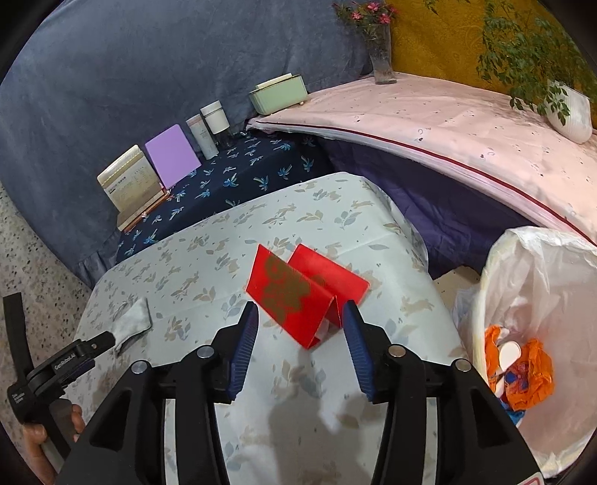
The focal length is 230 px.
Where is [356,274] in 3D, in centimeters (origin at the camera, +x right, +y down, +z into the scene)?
(4.9, 2.1, 20.0)

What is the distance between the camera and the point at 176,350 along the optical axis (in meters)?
0.20

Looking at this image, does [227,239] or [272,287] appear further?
[227,239]

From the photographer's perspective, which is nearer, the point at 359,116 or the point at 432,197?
the point at 359,116

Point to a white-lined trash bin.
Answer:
(541, 336)

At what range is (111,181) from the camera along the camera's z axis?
587 mm

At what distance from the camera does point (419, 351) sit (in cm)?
13.4

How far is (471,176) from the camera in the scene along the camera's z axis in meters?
0.22

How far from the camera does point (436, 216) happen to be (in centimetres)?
48.2

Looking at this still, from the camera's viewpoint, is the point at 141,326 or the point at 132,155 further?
the point at 132,155

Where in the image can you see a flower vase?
(380, 56)

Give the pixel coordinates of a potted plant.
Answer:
(567, 112)

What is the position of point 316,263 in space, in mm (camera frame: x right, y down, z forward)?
(15, 11, 206)

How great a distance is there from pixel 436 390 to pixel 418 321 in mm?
93

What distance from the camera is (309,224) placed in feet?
0.89

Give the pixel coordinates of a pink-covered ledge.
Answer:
(447, 123)

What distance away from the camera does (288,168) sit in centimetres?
62.6

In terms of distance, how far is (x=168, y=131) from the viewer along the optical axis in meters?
0.67

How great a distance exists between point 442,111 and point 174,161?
824 millimetres

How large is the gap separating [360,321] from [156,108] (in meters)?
0.91

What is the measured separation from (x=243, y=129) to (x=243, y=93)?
152 millimetres
